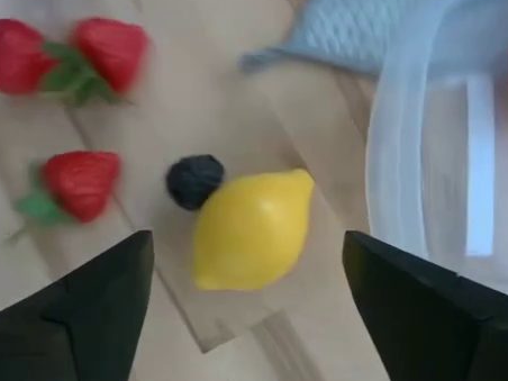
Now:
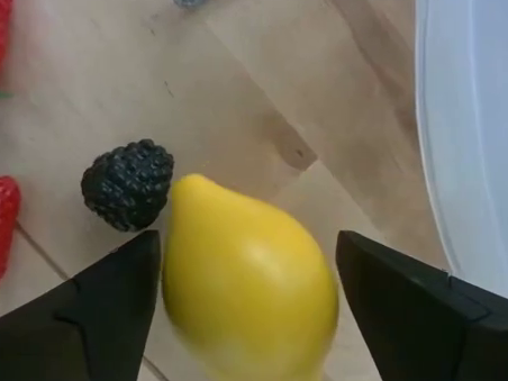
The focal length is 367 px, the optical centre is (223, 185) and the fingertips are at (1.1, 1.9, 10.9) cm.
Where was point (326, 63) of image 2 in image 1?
[328, 122]
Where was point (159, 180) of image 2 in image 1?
[216, 180]
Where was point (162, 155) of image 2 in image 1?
[218, 165]
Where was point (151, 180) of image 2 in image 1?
[212, 179]
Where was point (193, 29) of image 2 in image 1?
[247, 87]
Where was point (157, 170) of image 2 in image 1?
[215, 174]
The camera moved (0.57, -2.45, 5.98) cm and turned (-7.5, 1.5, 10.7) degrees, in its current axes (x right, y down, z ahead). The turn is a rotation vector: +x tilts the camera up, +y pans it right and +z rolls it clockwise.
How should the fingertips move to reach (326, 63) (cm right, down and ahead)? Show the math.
In image 1: (328, 122)
Lens distortion: small
Corrected for the turn = (328, 122) rotated by (7.5, -1.5, -10.7) degrees = (303, 54)
Shift in x = 303 - 326 = -23 px
Pixels from centre = 303 - 223 = 80 px
Depth = (focal length * move right - pixels from centre * move ahead) / shift = (367 * 0.57 - 80 * 5.98) / (-23) = (209.19 - 478.4) / (-23) = -269.21 / (-23) = 11.7 cm
Right of the camera = (x - centre x) * depth / focal length = (326 - 223) * 11.7 / 367 = 3.3 cm
Down from the camera = (y - centre y) * depth / focal length = (63 - 185) * 11.7 / 367 = -3.9 cm
From the fingertips = (right, down, depth) - fingertips = (3.3, -3.9, 11.7) - (1.1, 1.9, 10.9) = (2.2, -5.8, 0.8) cm
Is that point where the fingertips would close? no
